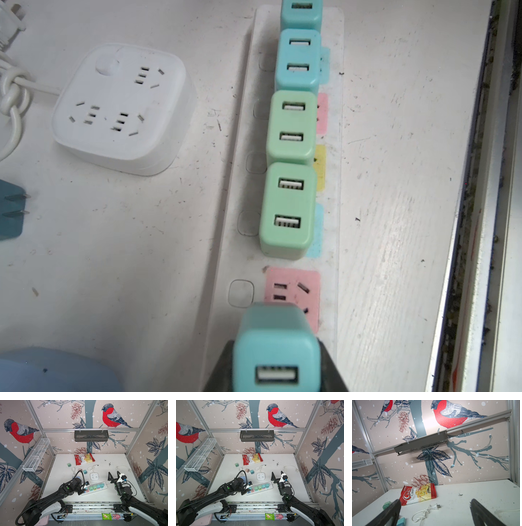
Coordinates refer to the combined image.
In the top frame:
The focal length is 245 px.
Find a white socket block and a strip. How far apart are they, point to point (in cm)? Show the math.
White socket block: pixel (124, 109), depth ≈ 19.1 cm
Strip: pixel (240, 196), depth ≈ 16.8 cm
Offset across the image ≈ 11.4 cm
Depth offset = 19.1 - 16.8 = 2.3 cm
Straight-line distance = √(offset across the image² + depth offset²) = √(11.4² + 2.3²) = 11.6 cm
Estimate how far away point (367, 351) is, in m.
0.168
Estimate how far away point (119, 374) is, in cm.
17.0
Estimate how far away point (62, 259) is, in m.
0.193
